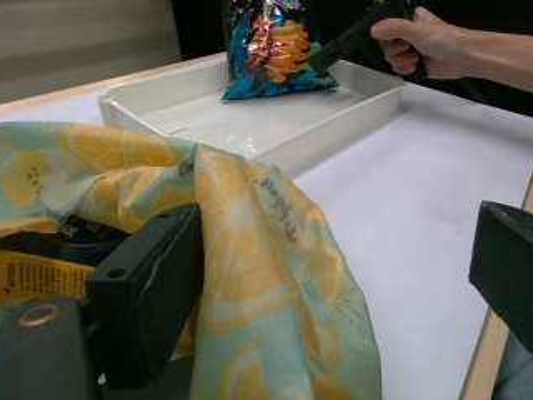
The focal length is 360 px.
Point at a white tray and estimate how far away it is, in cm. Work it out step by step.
Location: (280, 129)
Opposite edges: (100, 106), (383, 117)
Apparent size = sqrt((383 - 100)^2 + (117 - 106)^2) = 283 px
True size: about 32.1 cm
Depth = focal length * true size / apparent size = 360 * 32.1 / 283 = 40.8 cm
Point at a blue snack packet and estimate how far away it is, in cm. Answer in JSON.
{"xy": [272, 39], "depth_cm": 44.8}
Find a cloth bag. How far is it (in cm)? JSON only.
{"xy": [280, 337], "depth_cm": 7.3}
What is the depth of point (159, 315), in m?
0.07
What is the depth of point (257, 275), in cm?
8.2
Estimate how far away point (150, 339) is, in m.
0.07
